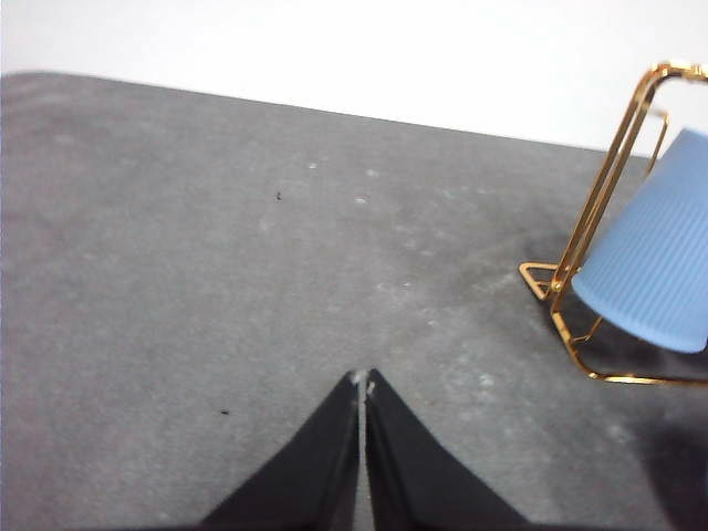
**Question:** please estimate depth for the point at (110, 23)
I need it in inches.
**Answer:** 24.5 in.

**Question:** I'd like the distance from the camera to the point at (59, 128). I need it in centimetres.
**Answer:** 50.5 cm.

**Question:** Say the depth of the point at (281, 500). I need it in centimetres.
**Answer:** 7.2 cm.

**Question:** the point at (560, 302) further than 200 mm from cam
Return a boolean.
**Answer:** True

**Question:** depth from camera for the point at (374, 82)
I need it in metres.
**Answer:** 0.679 m.

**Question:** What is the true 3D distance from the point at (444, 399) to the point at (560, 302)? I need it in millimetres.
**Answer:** 134 mm.

